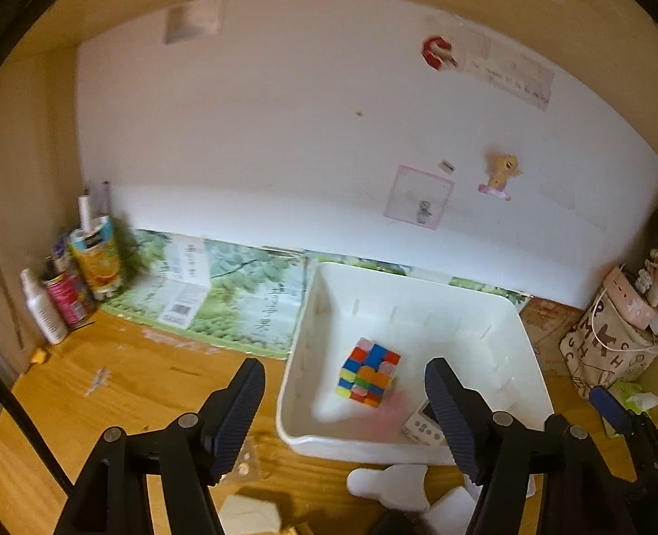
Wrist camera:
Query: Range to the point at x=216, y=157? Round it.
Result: 0.32 m
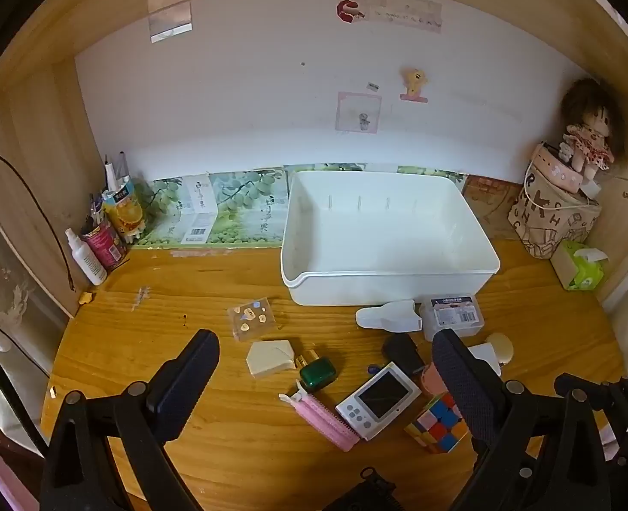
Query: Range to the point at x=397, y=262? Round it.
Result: 0.43 m
